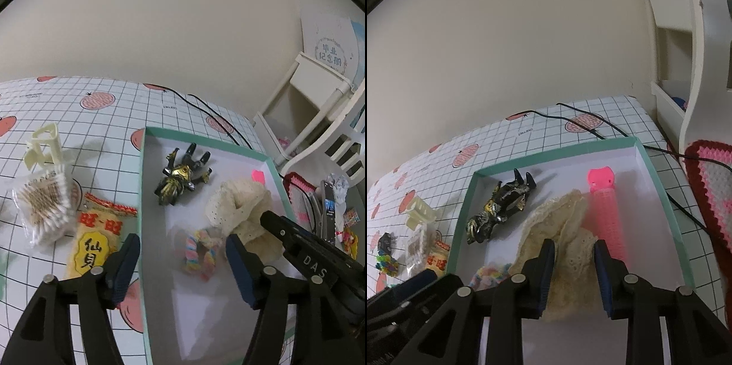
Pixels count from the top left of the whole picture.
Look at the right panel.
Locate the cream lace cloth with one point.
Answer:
(566,219)

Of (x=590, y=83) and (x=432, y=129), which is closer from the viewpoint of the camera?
(x=590, y=83)

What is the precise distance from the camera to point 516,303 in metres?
0.062

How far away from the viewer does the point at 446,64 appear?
366 millimetres

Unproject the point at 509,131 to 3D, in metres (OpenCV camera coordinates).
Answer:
(-0.087, -0.110, 0.373)

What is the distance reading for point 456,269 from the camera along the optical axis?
170 mm

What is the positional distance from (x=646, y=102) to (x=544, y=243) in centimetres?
47.9

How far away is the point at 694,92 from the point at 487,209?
0.266m

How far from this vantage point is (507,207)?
0.203 meters

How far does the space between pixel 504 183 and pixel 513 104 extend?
30.3cm

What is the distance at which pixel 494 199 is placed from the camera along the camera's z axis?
0.202 metres

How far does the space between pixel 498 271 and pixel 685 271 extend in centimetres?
16.3

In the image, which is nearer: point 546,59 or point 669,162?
point 669,162

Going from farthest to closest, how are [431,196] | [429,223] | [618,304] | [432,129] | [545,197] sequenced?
1. [432,129]
2. [431,196]
3. [429,223]
4. [545,197]
5. [618,304]

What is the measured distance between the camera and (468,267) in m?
0.186

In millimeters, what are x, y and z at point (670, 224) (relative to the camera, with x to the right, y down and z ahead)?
(105, 36, 132)

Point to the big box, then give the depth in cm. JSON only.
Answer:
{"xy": [661, 191], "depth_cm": 15.1}

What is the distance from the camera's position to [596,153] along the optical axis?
225 millimetres

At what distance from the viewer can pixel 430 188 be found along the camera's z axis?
339mm

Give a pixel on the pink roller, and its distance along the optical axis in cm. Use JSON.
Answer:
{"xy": [605, 216], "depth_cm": 15.1}
